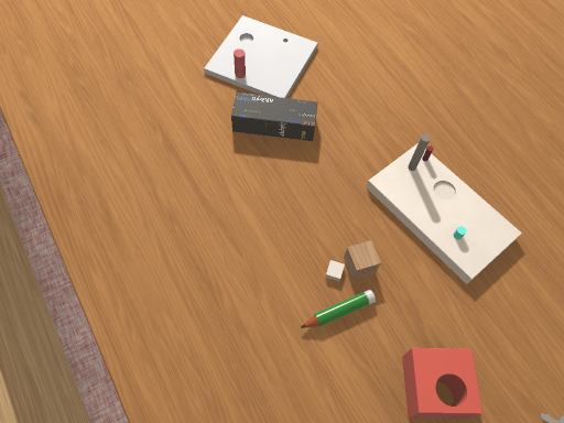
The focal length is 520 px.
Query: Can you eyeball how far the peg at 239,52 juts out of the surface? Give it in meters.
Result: 0.04
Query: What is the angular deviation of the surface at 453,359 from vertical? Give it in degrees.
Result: 90
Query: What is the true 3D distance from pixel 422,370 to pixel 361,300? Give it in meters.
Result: 0.10
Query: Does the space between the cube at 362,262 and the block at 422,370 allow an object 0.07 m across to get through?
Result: Yes
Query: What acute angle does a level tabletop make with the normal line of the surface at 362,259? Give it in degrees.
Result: 90
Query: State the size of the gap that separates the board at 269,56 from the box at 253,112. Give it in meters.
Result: 0.02
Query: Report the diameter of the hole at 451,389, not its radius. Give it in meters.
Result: 0.03
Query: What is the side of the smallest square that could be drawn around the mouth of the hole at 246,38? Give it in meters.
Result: 0.02
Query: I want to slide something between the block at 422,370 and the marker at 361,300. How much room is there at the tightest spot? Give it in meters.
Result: 0.07
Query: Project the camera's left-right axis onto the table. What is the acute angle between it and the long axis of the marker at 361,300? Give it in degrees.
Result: 25
